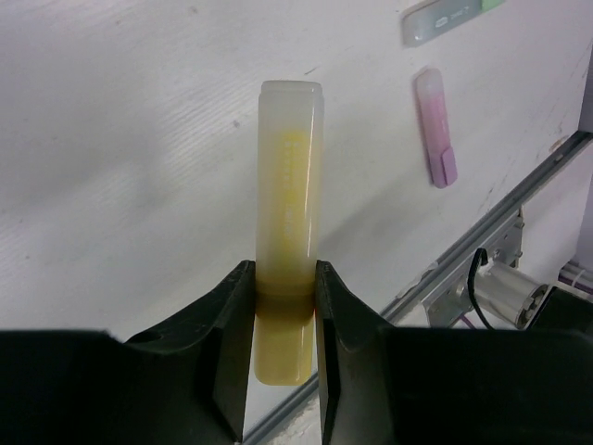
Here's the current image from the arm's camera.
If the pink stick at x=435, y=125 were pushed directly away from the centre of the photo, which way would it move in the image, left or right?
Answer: right
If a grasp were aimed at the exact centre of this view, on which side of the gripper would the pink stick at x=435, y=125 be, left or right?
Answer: right
